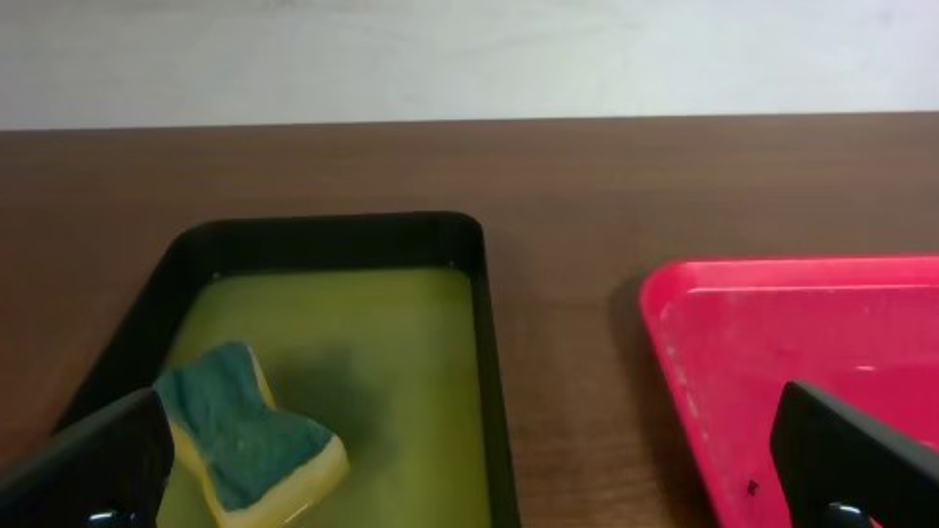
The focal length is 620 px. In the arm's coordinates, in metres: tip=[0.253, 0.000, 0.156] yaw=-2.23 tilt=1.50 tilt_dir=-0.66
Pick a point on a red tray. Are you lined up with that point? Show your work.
Red tray: pixel (936, 337)
Where the gripper would land, going straight down: below the image
Error right in the image ≈ 0.261 m
Error up in the image ≈ 0.197 m
Image right, in the arm's axes = (cos(yaw), sin(yaw)) = (cos(-2.23), sin(-2.23)) = (-0.612, -0.790)
Image up, in the arm's axes = (-sin(yaw), cos(yaw)) = (0.790, -0.612)
Move = error right × image right + error up × image up = 0.261 × (-0.612, -0.790) + 0.197 × (0.790, -0.612) = (-0.004, -0.327) m
New position = tip + move = (0.253, 0.000) + (-0.004, -0.327) = (0.249, -0.327) m
Length of the move = √((-0.004)² + (-0.327)²) = 0.327 m
Lined up (within 0.02 m)? 0.327 ≥ 0.02, so no
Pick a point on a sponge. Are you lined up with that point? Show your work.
Sponge: pixel (266, 458)
Where the gripper would land, going straight down: below the image
Error right in the image ≈ -0.085 m
Error up in the image ≈ 0.098 m
Image right, in the arm's axes = (cos(yaw), sin(yaw)) = (cos(-2.23), sin(-2.23)) = (-0.612, -0.790)
Image up, in the arm's axes = (-sin(yaw), cos(yaw)) = (0.790, -0.612)
Move = error right × image right + error up × image up = -0.085 × (-0.612, -0.790) + 0.098 × (0.790, -0.612) = (0.129, 0.007) m
New position = tip + move = (0.253, 0.000) + (0.129, 0.007) = (0.382, 0.007) m
Length of the move = √(0.129² + 0.007²) = 0.129 m
Lined up (within 0.02 m)? 0.129 ≥ 0.02, so no
